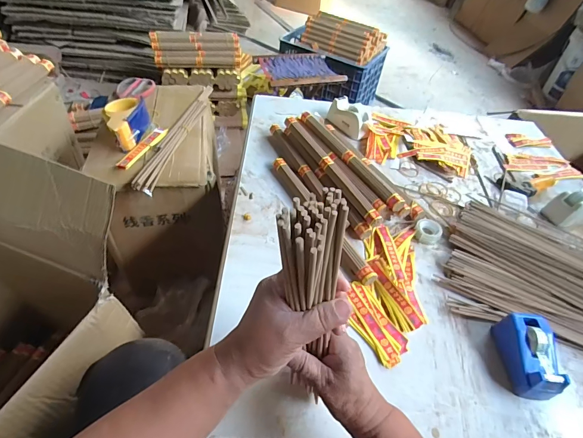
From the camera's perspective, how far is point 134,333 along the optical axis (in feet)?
1.825

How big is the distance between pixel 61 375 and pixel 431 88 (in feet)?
7.023

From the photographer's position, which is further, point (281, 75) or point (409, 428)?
point (281, 75)

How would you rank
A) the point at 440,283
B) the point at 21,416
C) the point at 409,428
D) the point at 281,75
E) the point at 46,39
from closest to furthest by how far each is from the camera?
the point at 409,428 < the point at 21,416 < the point at 440,283 < the point at 281,75 < the point at 46,39

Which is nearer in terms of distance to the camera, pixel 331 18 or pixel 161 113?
pixel 161 113

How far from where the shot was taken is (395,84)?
2.010m

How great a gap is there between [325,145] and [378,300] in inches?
13.13

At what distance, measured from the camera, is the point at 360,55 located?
149.9 cm

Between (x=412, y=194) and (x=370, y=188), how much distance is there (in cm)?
12.1

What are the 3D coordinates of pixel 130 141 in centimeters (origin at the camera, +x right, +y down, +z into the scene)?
(-34.8, -16.7, 73.9)

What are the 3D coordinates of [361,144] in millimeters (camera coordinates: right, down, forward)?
(166, -177, 808)

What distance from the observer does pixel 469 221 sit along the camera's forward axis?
0.627m

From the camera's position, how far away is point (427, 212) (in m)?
0.657

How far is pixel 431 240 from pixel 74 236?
58.0 centimetres

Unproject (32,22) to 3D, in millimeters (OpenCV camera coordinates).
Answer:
(-1120, -847, 1475)

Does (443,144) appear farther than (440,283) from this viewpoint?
Yes

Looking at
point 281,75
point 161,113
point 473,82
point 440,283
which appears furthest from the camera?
point 473,82

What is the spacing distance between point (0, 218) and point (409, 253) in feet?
2.153

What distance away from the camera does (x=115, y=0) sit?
1.467m

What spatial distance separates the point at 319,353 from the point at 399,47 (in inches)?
97.20

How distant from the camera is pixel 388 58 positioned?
2.221m

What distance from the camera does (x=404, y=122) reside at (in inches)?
35.46

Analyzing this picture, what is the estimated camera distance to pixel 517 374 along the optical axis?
0.448 meters
